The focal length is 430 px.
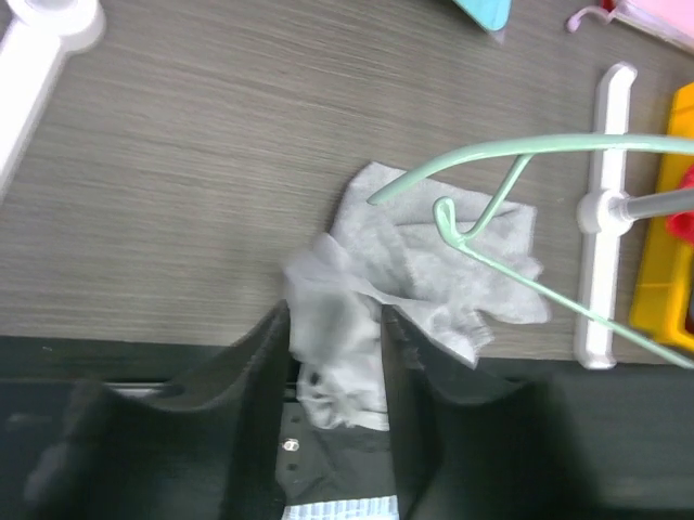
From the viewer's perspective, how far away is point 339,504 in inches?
15.00

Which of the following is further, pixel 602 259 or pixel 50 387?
pixel 602 259

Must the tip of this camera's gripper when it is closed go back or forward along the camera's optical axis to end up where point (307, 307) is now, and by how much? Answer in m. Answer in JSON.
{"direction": "forward", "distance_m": 0.181}

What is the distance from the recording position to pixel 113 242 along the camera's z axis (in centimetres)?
33.1

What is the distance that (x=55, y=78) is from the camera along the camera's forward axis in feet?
1.057

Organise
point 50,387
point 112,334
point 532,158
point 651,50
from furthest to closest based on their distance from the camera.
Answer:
point 651,50 → point 532,158 → point 112,334 → point 50,387

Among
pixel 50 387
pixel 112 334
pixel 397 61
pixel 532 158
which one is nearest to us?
pixel 50 387

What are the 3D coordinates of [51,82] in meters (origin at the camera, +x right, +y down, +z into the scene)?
(-0.224, -0.136, 0.318)

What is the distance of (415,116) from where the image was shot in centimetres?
43.4

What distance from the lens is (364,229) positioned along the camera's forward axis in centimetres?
37.4

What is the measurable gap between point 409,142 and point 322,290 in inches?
7.43

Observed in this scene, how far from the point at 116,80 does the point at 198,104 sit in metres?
0.064

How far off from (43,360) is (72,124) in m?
0.180

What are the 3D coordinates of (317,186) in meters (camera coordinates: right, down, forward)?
(-0.028, -0.069, 0.392)

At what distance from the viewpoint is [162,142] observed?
0.347 m

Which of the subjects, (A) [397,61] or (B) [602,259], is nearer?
(A) [397,61]

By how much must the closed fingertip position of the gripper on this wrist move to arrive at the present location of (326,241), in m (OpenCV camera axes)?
(-0.015, -0.036, 0.212)

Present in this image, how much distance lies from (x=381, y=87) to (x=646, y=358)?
1.552 feet

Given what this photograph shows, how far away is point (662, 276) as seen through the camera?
50.7 centimetres

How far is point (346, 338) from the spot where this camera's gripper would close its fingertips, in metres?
0.187

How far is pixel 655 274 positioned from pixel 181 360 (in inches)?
21.42

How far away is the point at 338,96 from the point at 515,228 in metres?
0.228

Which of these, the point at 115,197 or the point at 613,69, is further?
the point at 613,69

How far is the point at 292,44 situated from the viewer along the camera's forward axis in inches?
15.39

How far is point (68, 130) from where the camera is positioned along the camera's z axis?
0.324 metres

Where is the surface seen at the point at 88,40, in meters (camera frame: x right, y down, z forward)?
(-0.201, -0.171, 0.325)

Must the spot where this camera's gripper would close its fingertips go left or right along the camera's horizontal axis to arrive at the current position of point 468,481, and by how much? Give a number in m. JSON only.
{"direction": "right", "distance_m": 0.018}
